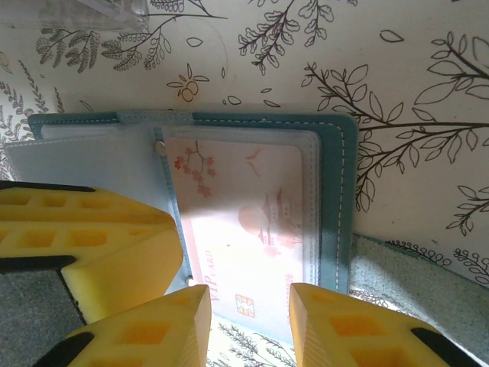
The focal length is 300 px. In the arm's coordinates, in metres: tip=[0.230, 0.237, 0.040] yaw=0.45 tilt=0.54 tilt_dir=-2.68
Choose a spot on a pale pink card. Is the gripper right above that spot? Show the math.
Pale pink card: pixel (252, 222)
Going straight down, the gripper lands at: (281, 255)
Error right in the picture ~ -0.011 m
Error up in the picture ~ 0.012 m
Picture right, in the arm's axes = (cos(yaw), sin(yaw)) = (cos(0.45), sin(0.45)) = (0.900, 0.435)
Picture up, in the arm's axes = (-sin(yaw), cos(yaw)) = (-0.435, 0.900)
Move = error right * picture right + error up * picture up = -0.011 * (0.900, 0.435) + 0.012 * (-0.435, 0.900) = (-0.015, 0.006) m
Target = tip + move = (0.230, 0.237) + (-0.015, 0.006) = (0.215, 0.243) m
Length of the move = sqrt((-0.015)**2 + 0.006**2) = 0.016 m
Lined up (within 0.02 m)? 0.016 < 0.02, so yes
